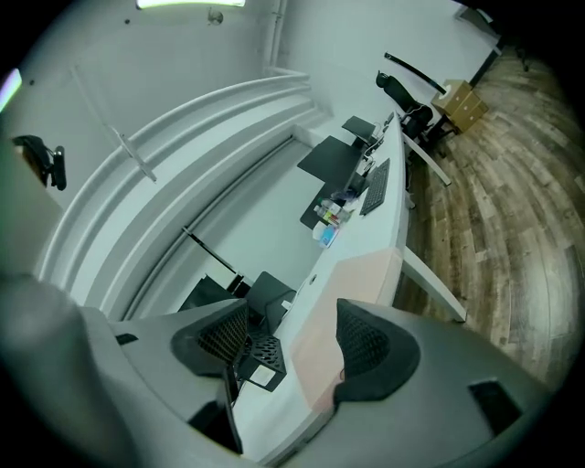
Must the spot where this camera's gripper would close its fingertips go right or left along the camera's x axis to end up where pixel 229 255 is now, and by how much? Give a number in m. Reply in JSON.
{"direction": "left", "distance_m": 0.471}

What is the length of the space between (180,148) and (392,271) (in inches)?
53.92

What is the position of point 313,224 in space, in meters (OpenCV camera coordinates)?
(0.160, -0.051, 0.928)

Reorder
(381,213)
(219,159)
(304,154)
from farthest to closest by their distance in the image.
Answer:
(304,154) → (219,159) → (381,213)

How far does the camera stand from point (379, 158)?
33.20 inches

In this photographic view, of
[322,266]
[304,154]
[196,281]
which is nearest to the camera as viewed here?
[322,266]

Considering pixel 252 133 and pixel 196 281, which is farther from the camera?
pixel 252 133

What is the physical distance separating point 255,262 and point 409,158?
2.688 metres

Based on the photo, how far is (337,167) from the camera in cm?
80.0

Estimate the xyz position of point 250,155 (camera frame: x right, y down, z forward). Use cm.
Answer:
(-40.2, -77.3, 126.8)

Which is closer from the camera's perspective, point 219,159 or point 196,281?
point 196,281

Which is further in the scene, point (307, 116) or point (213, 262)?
point (307, 116)

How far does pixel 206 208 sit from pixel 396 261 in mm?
1329

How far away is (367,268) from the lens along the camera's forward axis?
27.3 centimetres

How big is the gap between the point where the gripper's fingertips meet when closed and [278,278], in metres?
0.977

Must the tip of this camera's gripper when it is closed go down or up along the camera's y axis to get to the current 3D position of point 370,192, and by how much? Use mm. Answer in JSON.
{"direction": "up", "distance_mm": 248}

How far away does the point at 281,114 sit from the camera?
4.869 feet

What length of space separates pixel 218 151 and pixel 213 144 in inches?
2.92

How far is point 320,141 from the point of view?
5.184 feet

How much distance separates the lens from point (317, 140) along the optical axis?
5.220 ft

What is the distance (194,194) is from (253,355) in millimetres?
1125

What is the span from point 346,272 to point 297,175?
133.8 centimetres

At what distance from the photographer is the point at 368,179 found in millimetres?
835

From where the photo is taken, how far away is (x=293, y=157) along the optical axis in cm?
157.1

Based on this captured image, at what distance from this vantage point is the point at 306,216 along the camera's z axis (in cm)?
94.8

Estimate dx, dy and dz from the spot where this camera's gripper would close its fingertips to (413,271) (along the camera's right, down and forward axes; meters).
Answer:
(0.399, 0.075, 0.237)

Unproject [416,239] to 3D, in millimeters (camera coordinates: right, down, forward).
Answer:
(1158, 66, 1009)
